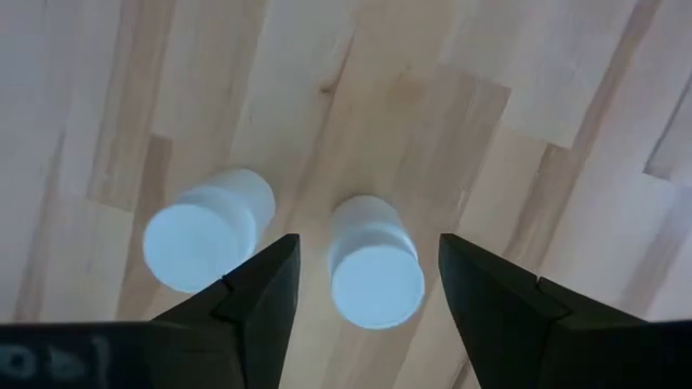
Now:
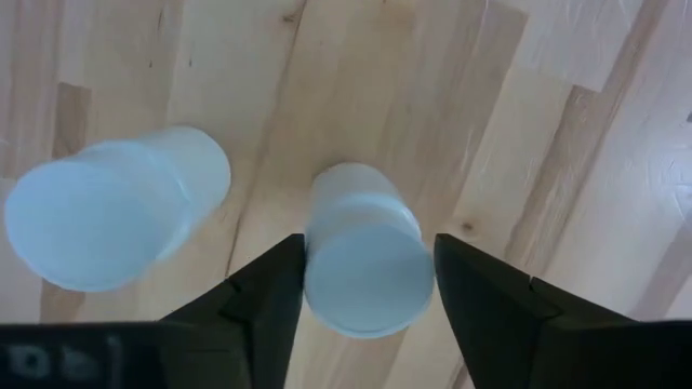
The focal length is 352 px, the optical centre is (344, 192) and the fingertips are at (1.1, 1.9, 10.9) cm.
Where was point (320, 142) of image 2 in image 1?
[346, 180]
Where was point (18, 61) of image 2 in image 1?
[123, 118]
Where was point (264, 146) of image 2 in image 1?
[302, 183]
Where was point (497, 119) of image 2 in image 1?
[487, 167]
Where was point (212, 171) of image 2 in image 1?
[264, 204]
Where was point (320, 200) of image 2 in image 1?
[340, 225]
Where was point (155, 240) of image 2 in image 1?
[236, 258]
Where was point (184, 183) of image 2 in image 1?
[251, 216]
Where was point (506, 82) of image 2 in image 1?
[494, 140]
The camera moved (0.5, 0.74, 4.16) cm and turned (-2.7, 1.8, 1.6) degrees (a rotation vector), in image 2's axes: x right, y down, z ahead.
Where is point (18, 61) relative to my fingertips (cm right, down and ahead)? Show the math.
In image 1: (123, 118)
Lens distortion: small
Corrected for the turn = (123, 118) rotated by (2.7, -1.8, -1.6) degrees = (102, 105)
Disparity in x = 102 - 18 = 84 px
Pixels from centre = 102 - 344 = -242 px
Depth = (focal length * move right - pixels from centre * move ahead) / disparity = (352 * 0.5 - (-242) * 4.16) / 84 = (176 - (-1006.72)) / 84 = 1182.72 / 84 = 14.1 cm
Right of the camera = (x - centre x) * depth / focal length = (18 - 344) * 14.1 / 352 = -13.1 cm
Down from the camera = (y - centre y) * depth / focal length = (61 - 192) * 14.1 / 352 = -5.2 cm
Offset = (right, down, depth) - fingertips = (-13.1, -5.2, 14.1) - (1.1, 1.9, 10.9) = (-14.2, -7.1, 3.2) cm
Between the fingers? no
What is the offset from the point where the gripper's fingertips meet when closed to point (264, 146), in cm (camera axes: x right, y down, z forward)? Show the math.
In image 1: (302, 183)
Lens distortion: small
Corrected for the turn = (302, 183) rotated by (2.7, -1.8, -1.6) degrees = (290, 168)
Disparity in x = 290 - 264 = 26 px
Pixels from centre = 290 - 344 = -54 px
Depth = (focal length * move right - pixels from centre * move ahead) / disparity = (352 * 0.5 - (-54) * 4.16) / 26 = (176 - (-224.64)) / 26 = 400.64 / 26 = 15.4 cm
Right of the camera = (x - centre x) * depth / focal length = (264 - 344) * 15.4 / 352 = -3.5 cm
Down from the camera = (y - centre y) * depth / focal length = (146 - 192) * 15.4 / 352 = -2.0 cm
Offset = (right, down, depth) - fingertips = (-3.5, -2.0, 15.4) - (1.1, 1.9, 10.9) = (-4.6, -3.9, 4.5) cm
Between the fingers? no
